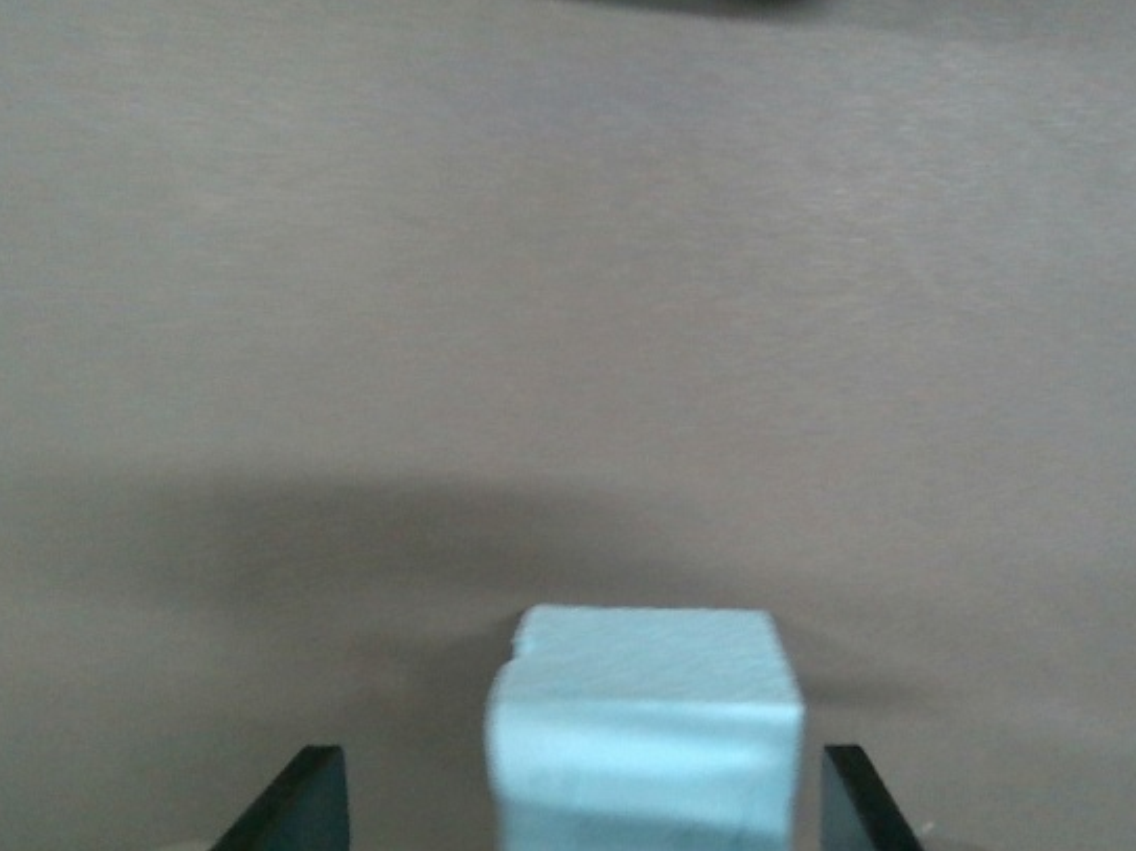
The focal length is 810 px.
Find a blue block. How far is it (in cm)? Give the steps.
Location: (641, 726)
Edge pixels: (496, 796), (793, 796)
Span in pixels = 793 - 496 = 297 px
Actual span ≈ 5.3 cm
Depth = focal length * actual span / span in pixels = 810 * 5.3 / 297 = 14.5 cm
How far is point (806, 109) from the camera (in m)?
0.187
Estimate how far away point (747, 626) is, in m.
0.192
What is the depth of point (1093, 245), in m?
0.190
